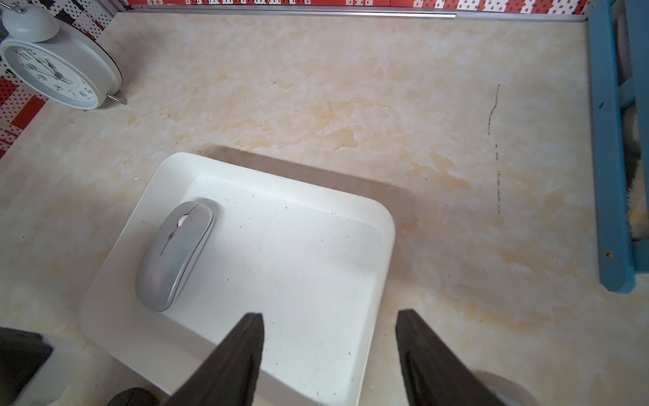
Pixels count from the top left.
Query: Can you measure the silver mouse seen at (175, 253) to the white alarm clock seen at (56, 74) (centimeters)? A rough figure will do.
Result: 34 cm
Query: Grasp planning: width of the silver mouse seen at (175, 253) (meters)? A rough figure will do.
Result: 0.05 m
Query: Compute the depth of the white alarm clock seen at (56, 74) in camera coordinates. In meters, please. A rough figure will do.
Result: 0.34 m
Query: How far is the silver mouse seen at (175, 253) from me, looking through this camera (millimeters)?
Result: 238 mm
